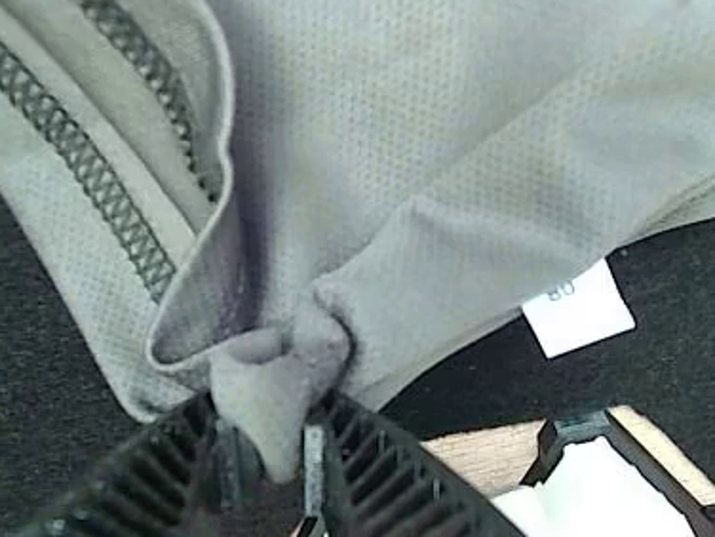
is the grey shirt at [430, 86] behind the small white tag at [580, 307] depth-wise
True or false?
false
is the spot at pixel [561, 357] behind the spot at pixel [141, 513] depth-wise
True or false?
true
is the spot at pixel [265, 75] behind the spot at pixel [88, 347] depth-wise
True or false?
false
is the spot at pixel [181, 419] behind the spot at pixel [599, 267] depth-wise
True or false?
false
Is the gap between the camera and the spot at pixel [16, 231] smaller than 330 mm? True or false?
true
What's the distance between the grey shirt at [430, 86] and the spot at pixel [16, 231], in mm? Roughly is fine. Just the number.
78
